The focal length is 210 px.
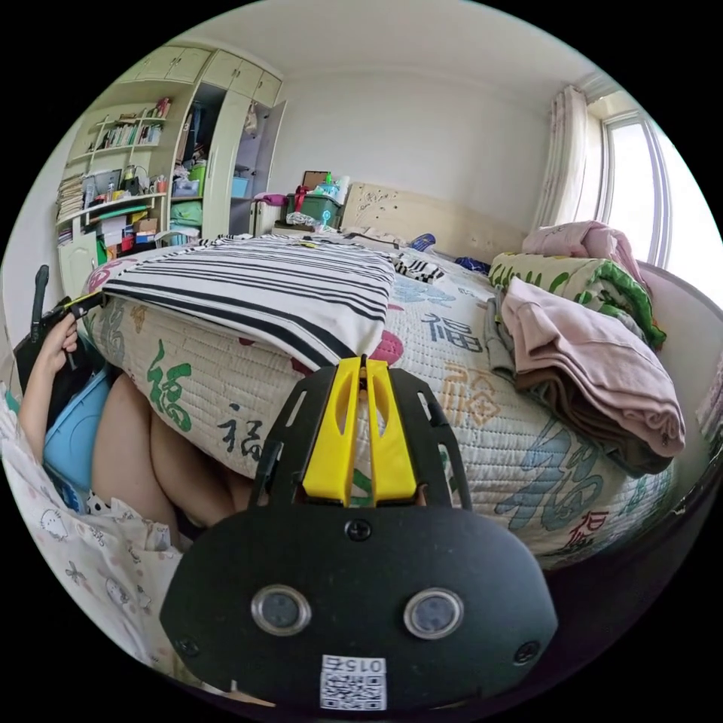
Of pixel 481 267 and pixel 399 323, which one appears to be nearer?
pixel 399 323

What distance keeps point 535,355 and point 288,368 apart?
1.659ft

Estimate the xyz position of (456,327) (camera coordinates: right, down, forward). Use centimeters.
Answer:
(30.9, -12.6, 59.7)

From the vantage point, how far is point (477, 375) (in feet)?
1.378

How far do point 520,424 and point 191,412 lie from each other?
73.0cm

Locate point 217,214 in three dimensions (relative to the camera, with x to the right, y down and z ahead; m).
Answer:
(-2.807, -3.121, 3.045)

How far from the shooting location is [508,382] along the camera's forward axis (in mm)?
413

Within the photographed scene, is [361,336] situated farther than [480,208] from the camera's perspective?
No

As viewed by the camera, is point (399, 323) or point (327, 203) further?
point (327, 203)

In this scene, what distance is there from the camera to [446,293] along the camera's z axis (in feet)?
3.028

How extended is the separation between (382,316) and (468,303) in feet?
2.015

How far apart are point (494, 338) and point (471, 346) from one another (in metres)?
0.090

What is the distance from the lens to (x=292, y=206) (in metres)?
3.248

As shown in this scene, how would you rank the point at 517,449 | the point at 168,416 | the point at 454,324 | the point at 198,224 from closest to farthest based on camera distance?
1. the point at 517,449
2. the point at 168,416
3. the point at 454,324
4. the point at 198,224

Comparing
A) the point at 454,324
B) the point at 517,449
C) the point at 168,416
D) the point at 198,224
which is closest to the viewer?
the point at 517,449

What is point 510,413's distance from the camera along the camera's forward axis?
1.174 ft

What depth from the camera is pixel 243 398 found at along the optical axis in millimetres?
384

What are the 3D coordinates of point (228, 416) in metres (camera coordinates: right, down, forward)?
(-0.268, 0.102, 0.393)

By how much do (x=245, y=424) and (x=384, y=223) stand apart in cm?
443.4

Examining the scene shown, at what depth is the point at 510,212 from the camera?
9.331 feet

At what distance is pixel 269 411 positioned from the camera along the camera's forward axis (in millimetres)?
375

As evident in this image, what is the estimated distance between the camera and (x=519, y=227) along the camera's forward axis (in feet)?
9.587

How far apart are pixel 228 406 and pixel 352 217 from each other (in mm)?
4487
